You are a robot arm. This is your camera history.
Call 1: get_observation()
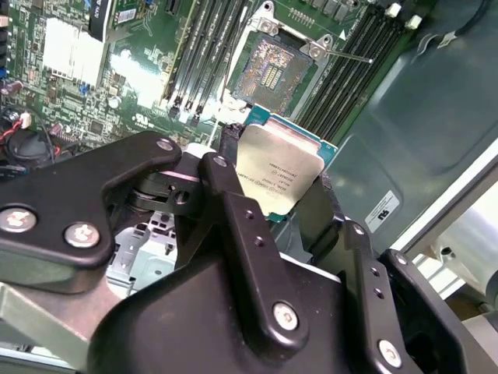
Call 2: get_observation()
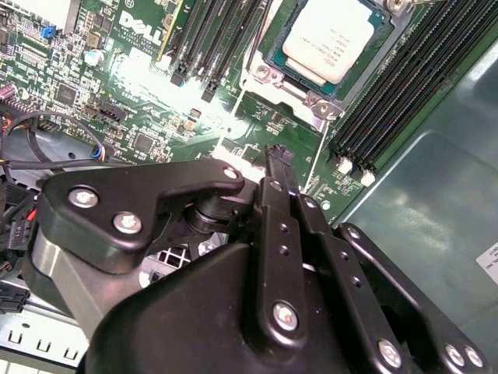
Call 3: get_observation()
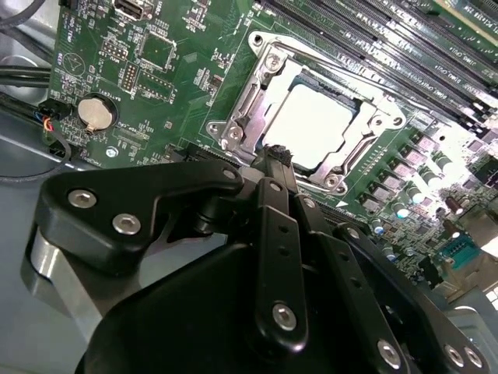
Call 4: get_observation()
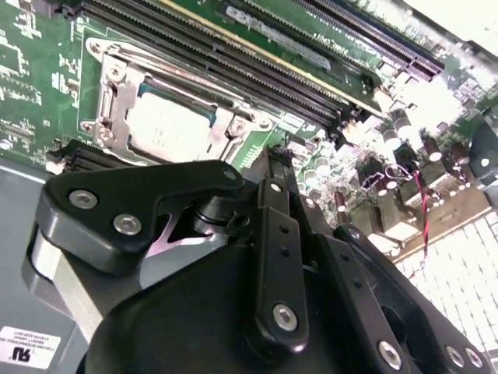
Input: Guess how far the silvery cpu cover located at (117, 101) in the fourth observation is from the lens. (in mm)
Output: 166 mm
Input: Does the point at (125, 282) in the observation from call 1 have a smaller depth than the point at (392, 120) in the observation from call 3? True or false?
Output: false
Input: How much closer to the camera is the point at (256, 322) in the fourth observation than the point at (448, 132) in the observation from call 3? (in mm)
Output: 124 mm
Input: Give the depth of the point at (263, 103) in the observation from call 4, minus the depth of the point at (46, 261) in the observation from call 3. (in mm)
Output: 93 mm
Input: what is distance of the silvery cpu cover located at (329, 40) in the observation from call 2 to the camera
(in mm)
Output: 179 mm
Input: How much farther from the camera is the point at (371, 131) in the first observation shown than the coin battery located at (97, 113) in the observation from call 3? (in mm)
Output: 87 mm
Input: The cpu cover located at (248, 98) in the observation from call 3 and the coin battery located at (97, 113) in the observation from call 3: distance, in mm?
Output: 90 mm
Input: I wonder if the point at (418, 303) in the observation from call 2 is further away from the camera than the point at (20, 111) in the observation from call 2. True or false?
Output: false
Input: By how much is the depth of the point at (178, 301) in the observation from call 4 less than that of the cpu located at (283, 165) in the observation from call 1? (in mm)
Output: 86 mm
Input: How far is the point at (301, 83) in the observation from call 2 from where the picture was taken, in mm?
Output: 198 mm
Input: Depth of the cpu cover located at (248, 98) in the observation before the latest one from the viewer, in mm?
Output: 171 mm
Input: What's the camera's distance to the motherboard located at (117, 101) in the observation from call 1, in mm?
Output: 280 mm
